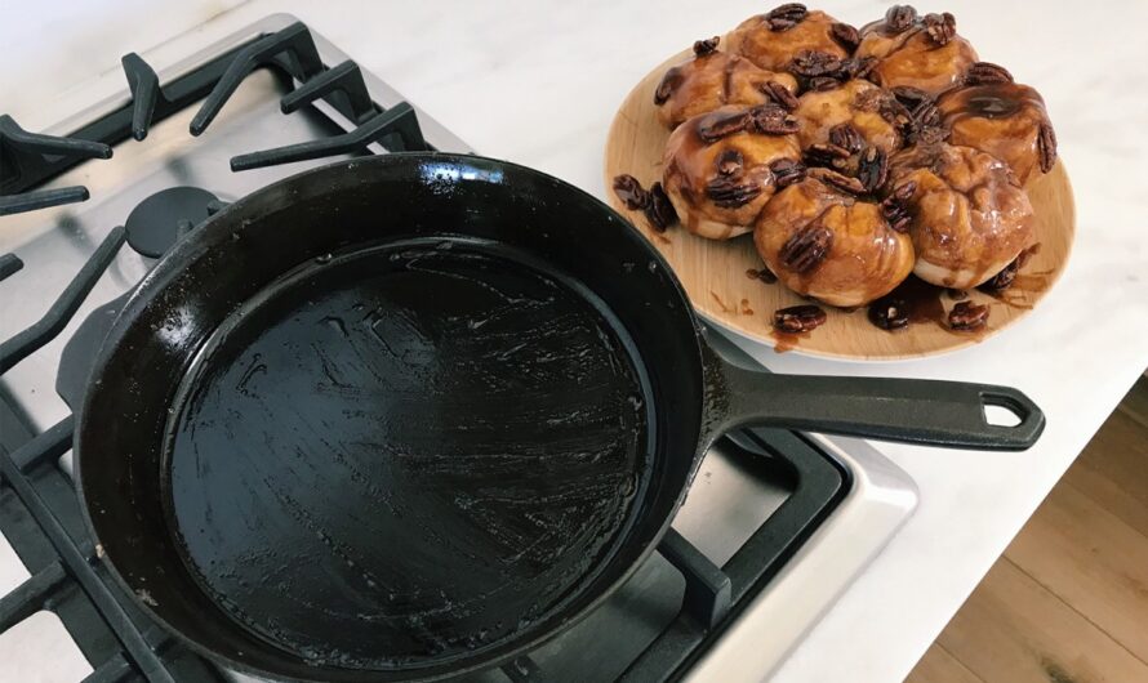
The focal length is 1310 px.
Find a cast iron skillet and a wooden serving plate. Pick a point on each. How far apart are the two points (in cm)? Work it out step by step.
Cast iron skillet: pixel (423, 418), depth ≈ 63.1 cm
Wooden serving plate: pixel (841, 327), depth ≈ 68.6 cm
Gap in the image plane ≈ 21.7 cm
Depth gap = 68.6 - 63.1 = 5.5 cm
Straight-line distance = √(gap in the image plane² + depth gap²) = √(21.7² + 5.5²) = 22.4 cm
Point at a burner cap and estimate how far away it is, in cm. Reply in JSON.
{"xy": [167, 218], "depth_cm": 71.7}
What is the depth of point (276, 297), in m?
0.672
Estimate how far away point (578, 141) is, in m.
0.793
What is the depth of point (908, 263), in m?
0.675
